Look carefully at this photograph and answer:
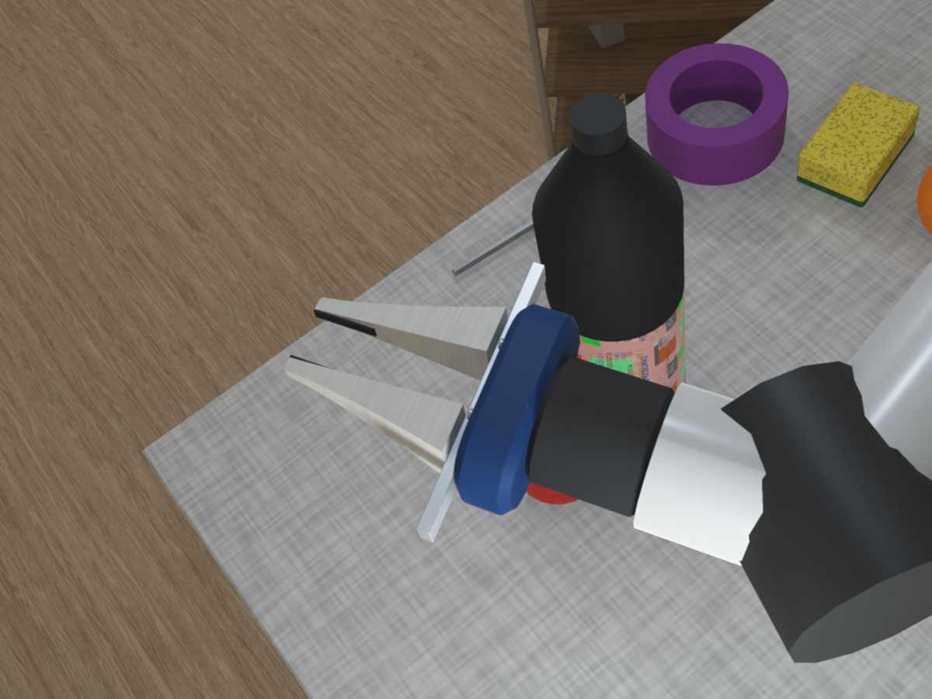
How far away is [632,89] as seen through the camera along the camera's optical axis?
6.648ft

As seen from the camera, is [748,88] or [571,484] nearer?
[571,484]

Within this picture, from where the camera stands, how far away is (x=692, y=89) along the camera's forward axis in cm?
99.4

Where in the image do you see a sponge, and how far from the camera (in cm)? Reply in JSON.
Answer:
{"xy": [857, 144], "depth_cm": 91.5}

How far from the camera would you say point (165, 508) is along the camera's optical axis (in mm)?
1935

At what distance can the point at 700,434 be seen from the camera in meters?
0.444

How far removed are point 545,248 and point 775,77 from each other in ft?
1.269

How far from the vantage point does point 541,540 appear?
819mm

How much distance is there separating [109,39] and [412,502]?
2077mm

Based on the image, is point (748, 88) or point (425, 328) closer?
point (425, 328)

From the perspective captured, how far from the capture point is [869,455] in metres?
0.426

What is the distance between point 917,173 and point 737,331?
0.686ft

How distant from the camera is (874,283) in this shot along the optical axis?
88.5cm

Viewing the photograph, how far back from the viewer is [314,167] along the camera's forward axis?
2.291 metres

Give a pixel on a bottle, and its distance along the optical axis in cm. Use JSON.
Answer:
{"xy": [615, 246], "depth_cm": 64.2}

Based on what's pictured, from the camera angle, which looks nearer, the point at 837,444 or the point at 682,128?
the point at 837,444

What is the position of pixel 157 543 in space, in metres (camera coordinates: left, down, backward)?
(0.510, 0.320, -1.903)

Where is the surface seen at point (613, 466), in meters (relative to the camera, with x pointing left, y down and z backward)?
(-0.058, 0.046, -0.451)

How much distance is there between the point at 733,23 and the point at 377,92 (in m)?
0.732
